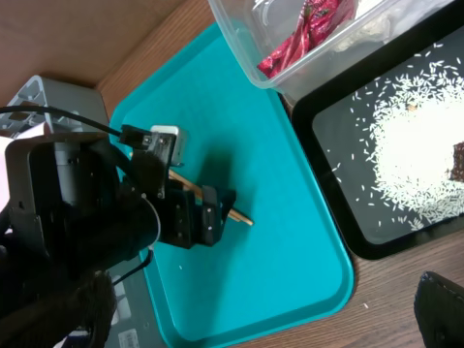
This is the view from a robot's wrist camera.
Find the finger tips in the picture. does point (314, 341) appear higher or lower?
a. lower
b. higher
a
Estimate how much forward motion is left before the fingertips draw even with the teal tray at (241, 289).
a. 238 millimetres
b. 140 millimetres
a
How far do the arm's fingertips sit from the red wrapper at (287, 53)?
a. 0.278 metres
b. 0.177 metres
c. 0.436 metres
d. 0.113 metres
a
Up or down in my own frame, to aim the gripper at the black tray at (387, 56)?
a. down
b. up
b
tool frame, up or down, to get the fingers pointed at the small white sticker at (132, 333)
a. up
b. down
b
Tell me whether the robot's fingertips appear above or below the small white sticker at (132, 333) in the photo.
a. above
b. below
a
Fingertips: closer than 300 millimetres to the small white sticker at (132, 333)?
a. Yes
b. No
b
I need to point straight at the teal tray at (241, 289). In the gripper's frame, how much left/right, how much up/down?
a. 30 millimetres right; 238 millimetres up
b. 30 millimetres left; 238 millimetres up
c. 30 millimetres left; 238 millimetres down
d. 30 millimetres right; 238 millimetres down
c
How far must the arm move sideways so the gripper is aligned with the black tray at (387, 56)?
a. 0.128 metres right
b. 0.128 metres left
a
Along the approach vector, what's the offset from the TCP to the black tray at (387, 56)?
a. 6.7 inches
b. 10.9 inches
b
